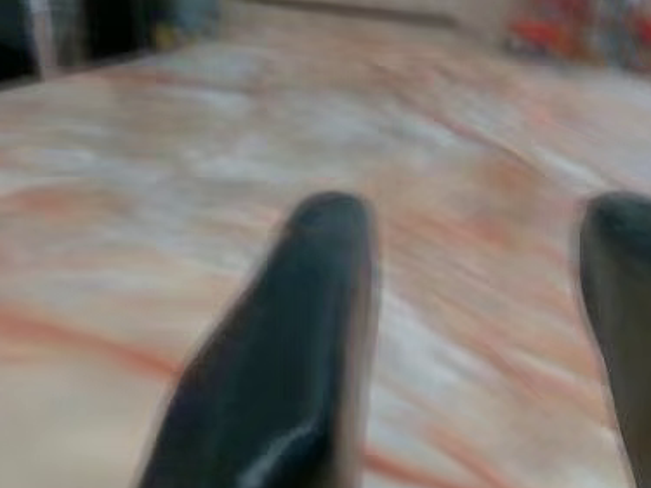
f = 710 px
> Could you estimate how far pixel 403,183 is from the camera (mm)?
546mm
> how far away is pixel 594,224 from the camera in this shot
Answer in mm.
91mm
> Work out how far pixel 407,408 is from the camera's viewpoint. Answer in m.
0.300m
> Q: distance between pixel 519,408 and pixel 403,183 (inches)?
10.9in
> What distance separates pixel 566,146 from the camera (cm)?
62.0cm
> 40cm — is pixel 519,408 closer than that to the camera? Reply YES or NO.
YES
